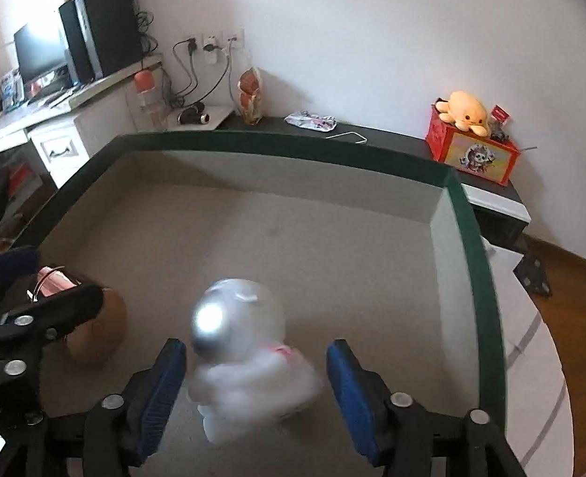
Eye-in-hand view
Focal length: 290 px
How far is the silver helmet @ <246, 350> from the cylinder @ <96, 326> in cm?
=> 8.8 centimetres
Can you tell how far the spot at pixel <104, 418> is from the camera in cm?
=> 5.3 centimetres
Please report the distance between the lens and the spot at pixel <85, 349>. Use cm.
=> 11.4 centimetres
